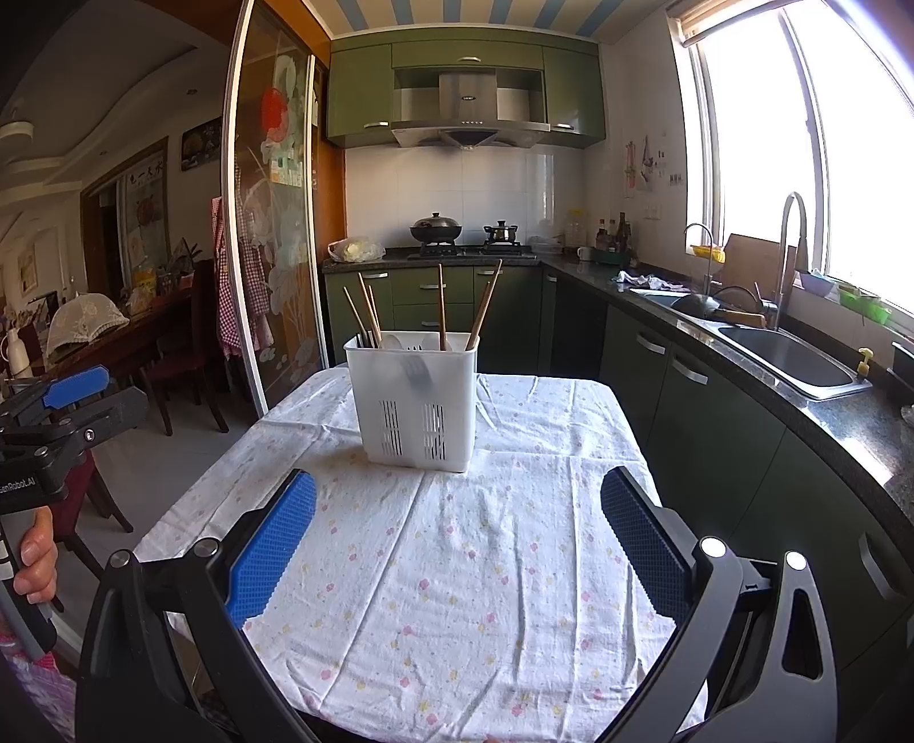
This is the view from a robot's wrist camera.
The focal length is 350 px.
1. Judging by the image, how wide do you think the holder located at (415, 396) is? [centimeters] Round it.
14 cm.
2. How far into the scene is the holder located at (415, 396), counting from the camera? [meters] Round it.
0.38 m.
